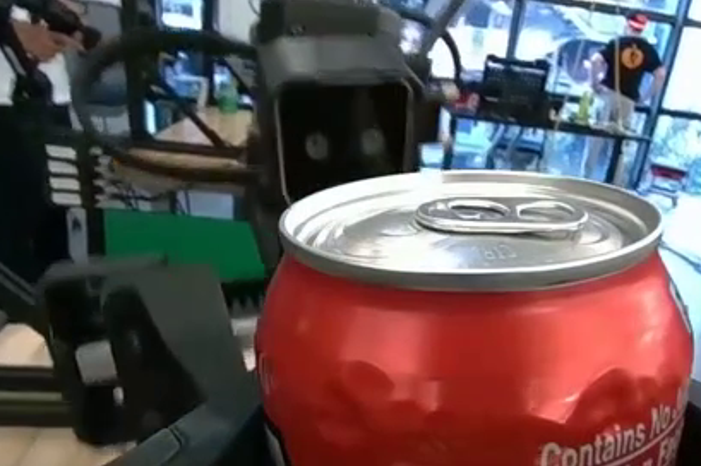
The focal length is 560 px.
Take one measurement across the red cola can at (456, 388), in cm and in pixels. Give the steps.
Actual size: about 5.6 cm
Edge pixels: (264, 388), (686, 388)
Size in pixels = 686 - 264 = 422 px
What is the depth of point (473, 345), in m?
0.064
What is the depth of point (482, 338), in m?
0.064
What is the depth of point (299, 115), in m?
0.171
